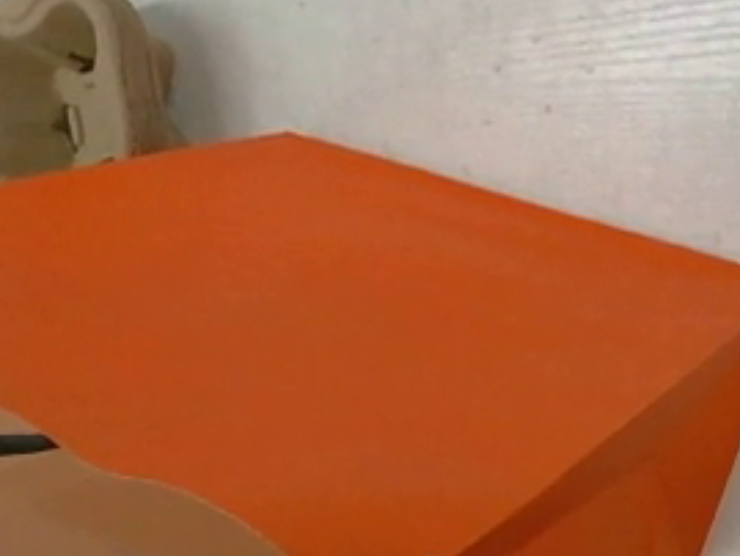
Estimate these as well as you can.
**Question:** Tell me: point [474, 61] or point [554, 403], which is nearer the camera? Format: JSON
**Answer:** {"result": "point [554, 403]"}

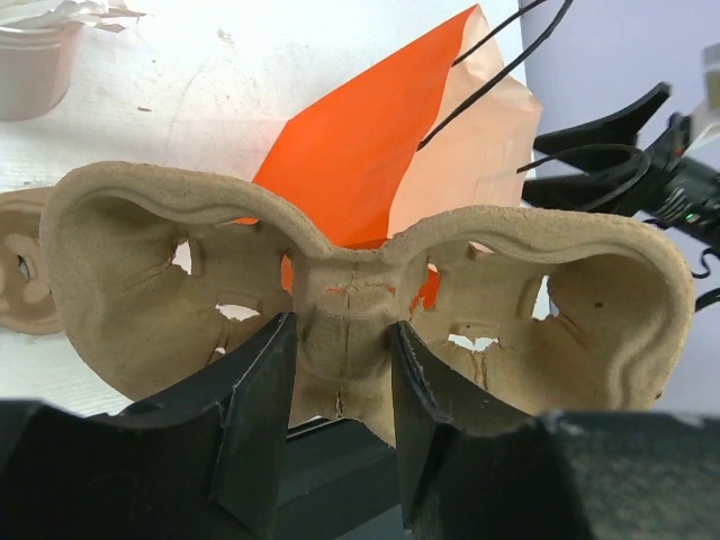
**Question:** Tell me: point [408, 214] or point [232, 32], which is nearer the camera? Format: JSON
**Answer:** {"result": "point [408, 214]"}

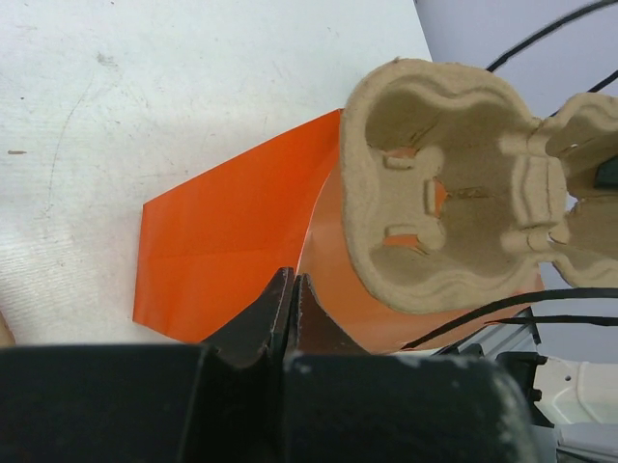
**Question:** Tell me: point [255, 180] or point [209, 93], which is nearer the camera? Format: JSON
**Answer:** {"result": "point [255, 180]"}

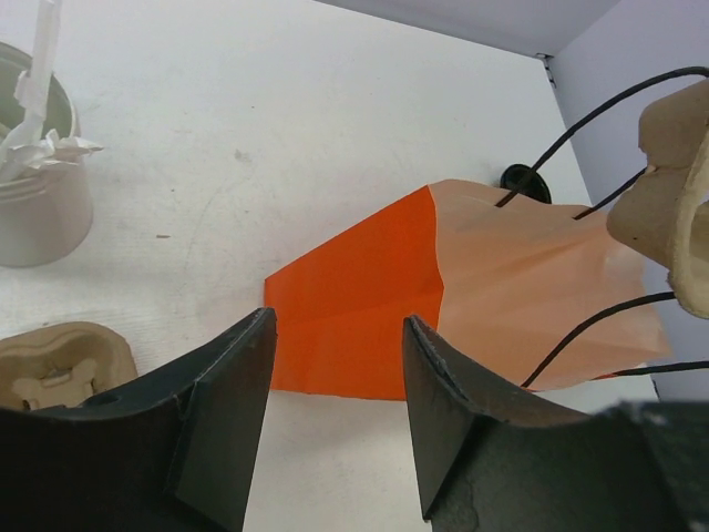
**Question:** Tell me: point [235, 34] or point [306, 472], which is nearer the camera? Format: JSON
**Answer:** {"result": "point [306, 472]"}

